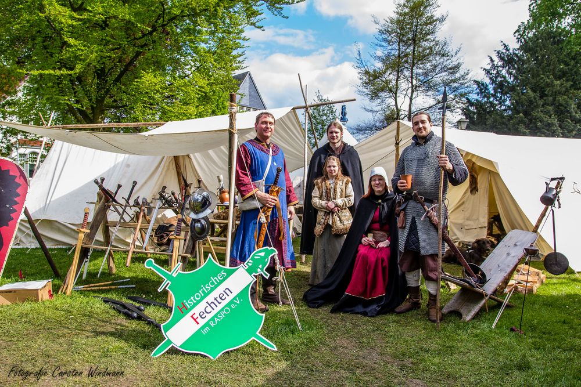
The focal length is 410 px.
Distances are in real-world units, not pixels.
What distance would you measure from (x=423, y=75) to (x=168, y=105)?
13323 millimetres

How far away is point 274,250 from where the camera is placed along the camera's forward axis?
94.6 inches

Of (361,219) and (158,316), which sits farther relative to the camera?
(361,219)

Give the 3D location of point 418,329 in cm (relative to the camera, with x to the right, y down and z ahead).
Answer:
(86, 92, 280)

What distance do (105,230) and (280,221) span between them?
215cm

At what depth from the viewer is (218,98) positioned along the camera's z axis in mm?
8719

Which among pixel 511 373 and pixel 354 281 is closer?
pixel 511 373

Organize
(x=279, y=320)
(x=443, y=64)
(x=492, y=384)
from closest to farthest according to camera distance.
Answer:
(x=492, y=384), (x=279, y=320), (x=443, y=64)

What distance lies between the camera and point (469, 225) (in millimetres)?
6859

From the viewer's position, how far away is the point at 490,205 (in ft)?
22.6

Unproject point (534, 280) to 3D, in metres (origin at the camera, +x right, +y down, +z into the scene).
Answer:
(2.35, 0.84, 3.98)

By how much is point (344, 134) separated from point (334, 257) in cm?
417

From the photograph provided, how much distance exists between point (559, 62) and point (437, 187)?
18213 millimetres

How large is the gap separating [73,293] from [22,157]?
16.7m

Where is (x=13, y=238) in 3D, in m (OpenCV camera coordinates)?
(-2.14, 0.34, 3.18)

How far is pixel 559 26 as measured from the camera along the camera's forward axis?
17156 mm

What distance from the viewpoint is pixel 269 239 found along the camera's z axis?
9.98 ft

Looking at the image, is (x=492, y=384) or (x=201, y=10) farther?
(x=201, y=10)

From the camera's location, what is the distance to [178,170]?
6438mm

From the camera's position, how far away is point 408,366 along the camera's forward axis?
223 centimetres

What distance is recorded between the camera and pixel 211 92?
852 centimetres

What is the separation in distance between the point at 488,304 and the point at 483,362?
116 cm

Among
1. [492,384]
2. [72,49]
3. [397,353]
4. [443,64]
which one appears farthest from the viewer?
[443,64]
